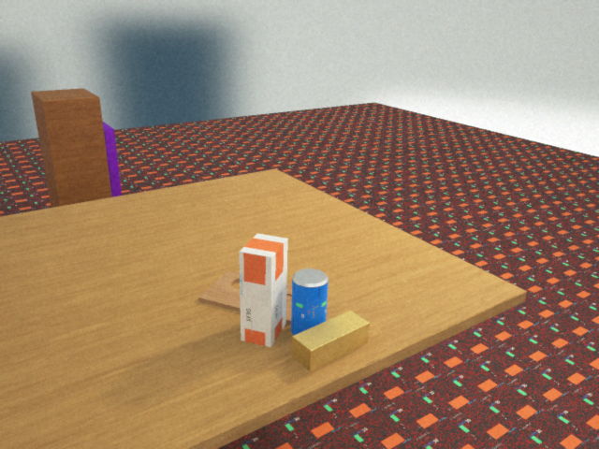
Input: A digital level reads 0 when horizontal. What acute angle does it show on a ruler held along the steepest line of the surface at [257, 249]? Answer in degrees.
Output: 1 deg
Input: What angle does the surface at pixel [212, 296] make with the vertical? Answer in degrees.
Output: 88 deg
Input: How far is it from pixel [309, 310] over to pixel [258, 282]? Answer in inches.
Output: 4.3 inches
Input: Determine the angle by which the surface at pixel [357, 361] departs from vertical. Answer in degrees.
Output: 90 deg
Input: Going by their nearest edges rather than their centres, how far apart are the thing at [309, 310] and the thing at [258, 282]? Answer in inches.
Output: 0.6 inches
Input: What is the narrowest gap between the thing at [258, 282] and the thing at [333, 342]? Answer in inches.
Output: 1.8 inches
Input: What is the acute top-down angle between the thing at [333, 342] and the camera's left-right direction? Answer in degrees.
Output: 38 deg
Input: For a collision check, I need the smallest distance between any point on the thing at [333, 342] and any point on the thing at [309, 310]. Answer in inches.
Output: 0.3 inches
